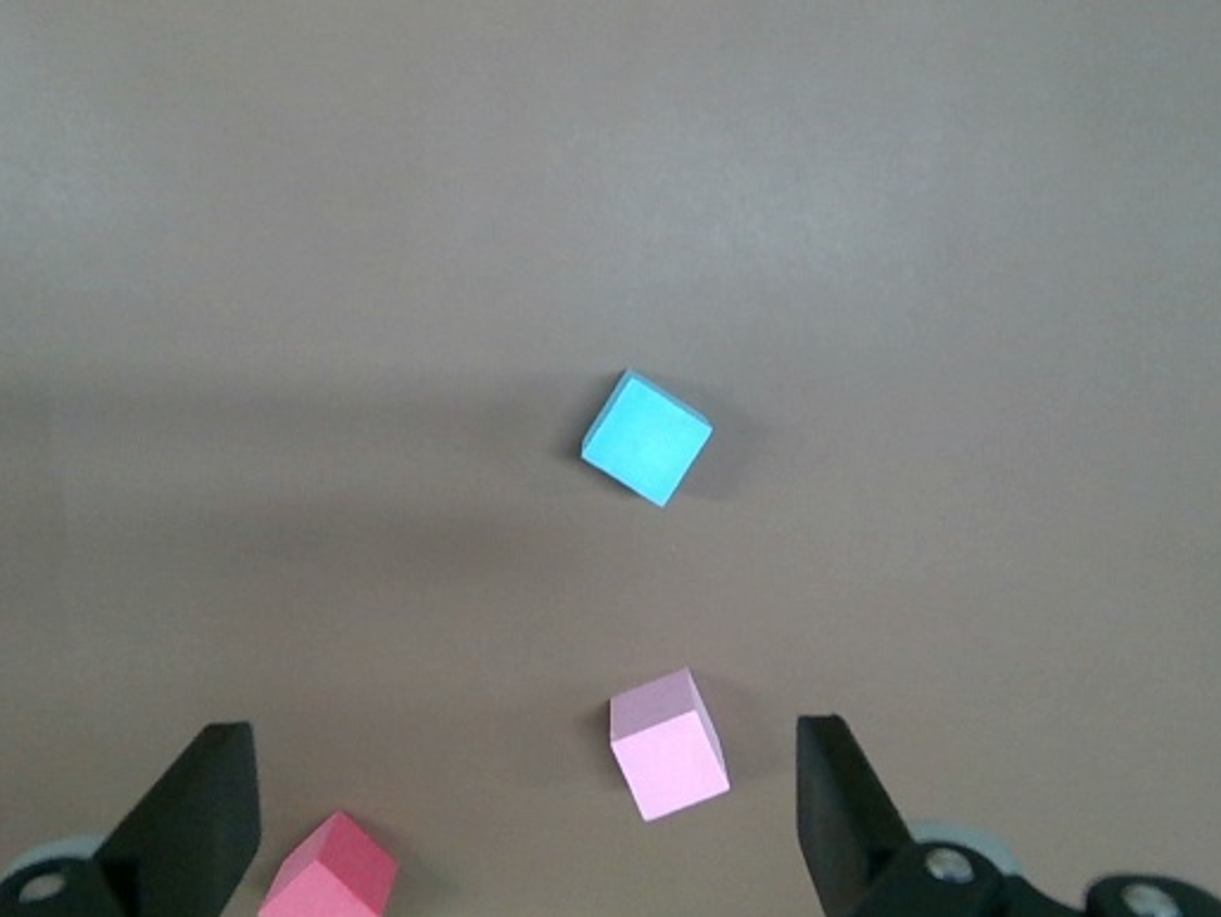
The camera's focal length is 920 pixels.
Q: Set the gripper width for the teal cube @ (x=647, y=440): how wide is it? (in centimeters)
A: ~6.7 cm.
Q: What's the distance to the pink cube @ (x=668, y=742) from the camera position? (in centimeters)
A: ~58.5 cm.
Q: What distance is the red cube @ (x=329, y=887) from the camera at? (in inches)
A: ~23.8 in.
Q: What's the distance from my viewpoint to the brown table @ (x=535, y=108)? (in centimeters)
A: ~59.8 cm.
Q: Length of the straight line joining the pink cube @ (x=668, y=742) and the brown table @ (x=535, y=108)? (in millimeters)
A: ~418 mm.
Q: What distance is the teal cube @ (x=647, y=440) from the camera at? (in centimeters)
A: ~56.7 cm.
